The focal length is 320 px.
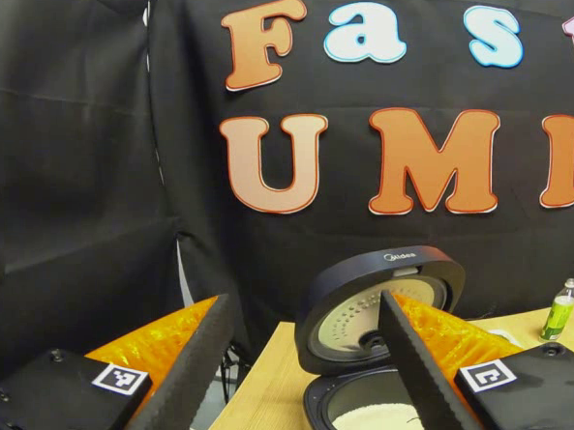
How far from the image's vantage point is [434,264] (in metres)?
0.312

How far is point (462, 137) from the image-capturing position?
0.679 meters

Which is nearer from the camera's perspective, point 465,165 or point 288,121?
point 465,165

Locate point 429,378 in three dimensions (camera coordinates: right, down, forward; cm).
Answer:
(4.6, 6.6, 8.4)

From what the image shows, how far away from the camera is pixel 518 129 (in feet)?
2.054

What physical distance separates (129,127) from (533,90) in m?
1.175

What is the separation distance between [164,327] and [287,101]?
2.596 ft

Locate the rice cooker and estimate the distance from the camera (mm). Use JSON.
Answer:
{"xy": [368, 395], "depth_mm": 376}

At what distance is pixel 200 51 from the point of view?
826 millimetres

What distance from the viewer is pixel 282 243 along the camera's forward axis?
926mm

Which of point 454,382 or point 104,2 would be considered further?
point 104,2

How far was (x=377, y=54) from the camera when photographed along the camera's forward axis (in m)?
0.693

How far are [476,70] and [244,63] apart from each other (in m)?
0.671

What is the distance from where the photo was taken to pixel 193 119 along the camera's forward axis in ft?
3.022

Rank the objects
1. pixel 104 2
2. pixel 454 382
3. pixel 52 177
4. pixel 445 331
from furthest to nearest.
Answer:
pixel 104 2
pixel 52 177
pixel 445 331
pixel 454 382

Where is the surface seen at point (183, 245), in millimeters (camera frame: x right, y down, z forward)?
(-349, 127, 1010)

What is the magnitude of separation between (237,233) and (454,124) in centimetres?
74.1

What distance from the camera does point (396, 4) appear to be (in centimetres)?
63.4
